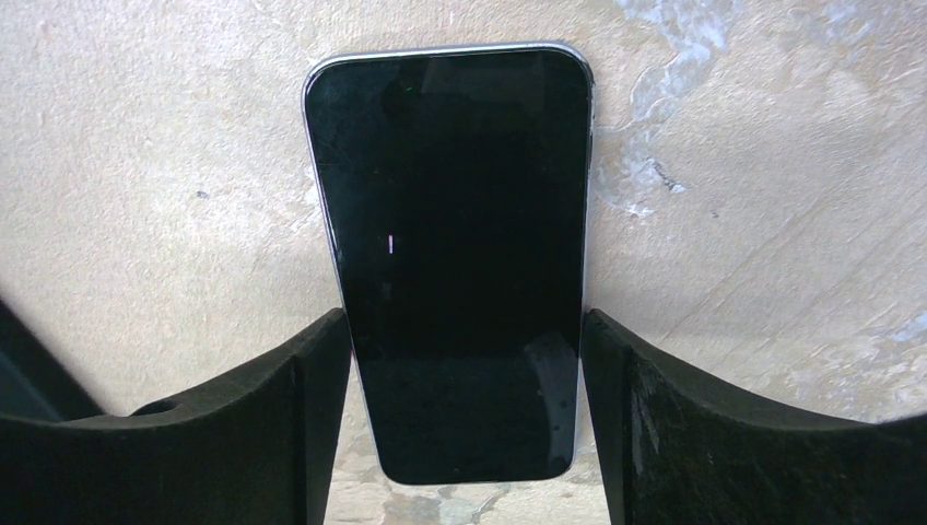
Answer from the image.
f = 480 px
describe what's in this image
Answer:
A smartphone with a dark screen is between two black gripper fingers, over a beige, stone-like surface.
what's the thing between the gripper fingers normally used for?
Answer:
Calls, messaging and apps
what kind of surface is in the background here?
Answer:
Rough, beige stone-like surface
Looking at the picture, what's the actual width of the phone at (454, 197)? Tell me briefly.
Answer:
The phone at (454, 197) is roughly 7.2 cm across.
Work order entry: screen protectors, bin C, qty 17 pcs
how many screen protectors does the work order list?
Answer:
The work order lists 17 pcs.
